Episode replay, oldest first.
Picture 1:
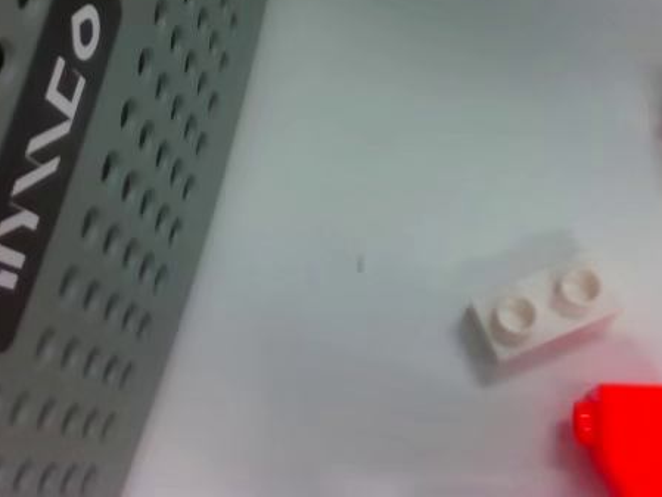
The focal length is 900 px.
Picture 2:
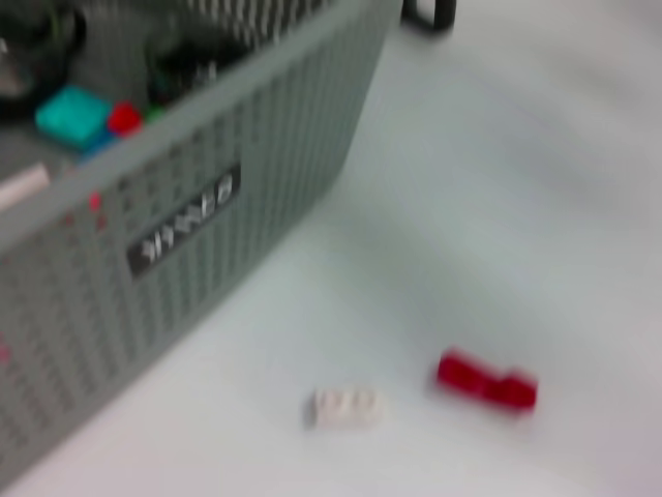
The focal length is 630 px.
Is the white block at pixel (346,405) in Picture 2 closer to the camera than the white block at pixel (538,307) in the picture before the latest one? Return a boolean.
false
